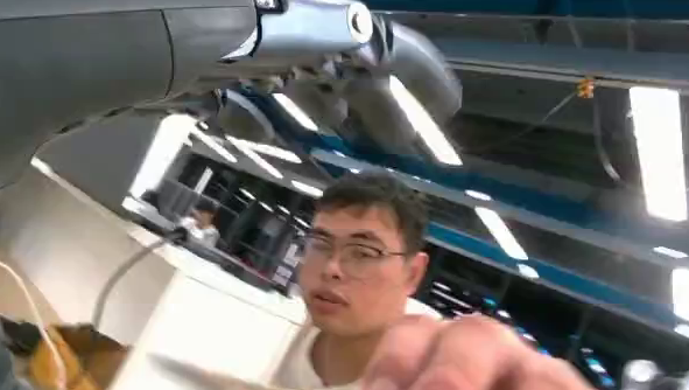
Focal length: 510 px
### how far between the surface at column 598, row 67 and the surface at column 282, row 325
(in millimetres)
2252 millimeters

### how far between the surface at column 157, row 340 and the surface at column 658, row 78
(in millimetres)
2364 millimeters

### Which has more distance from the camera: the surface at column 157, row 340 or the surface at column 598, row 67?
the surface at column 598, row 67

### What depth does the camera see the surface at column 232, row 359 at? (in millimetres)
598 millimeters

